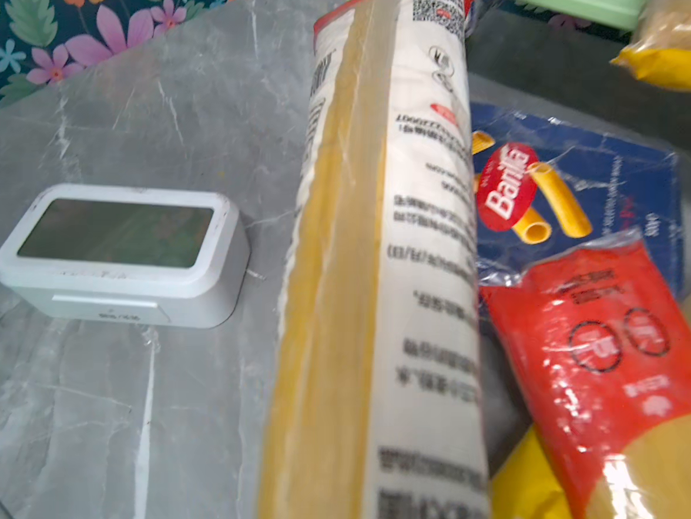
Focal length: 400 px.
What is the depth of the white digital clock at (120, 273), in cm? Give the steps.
Real span ≈ 8.3 cm
Edge pixels: (117, 321), (127, 188)
Span in the image = sqrt((127 - 117)^2 + (321 - 188)^2) = 133 px
Depth = focal length * real span / span in the image = 400 * 8.3 / 133 = 25.0 cm
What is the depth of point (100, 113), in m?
0.406
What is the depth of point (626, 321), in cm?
17.5
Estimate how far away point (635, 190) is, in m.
0.256
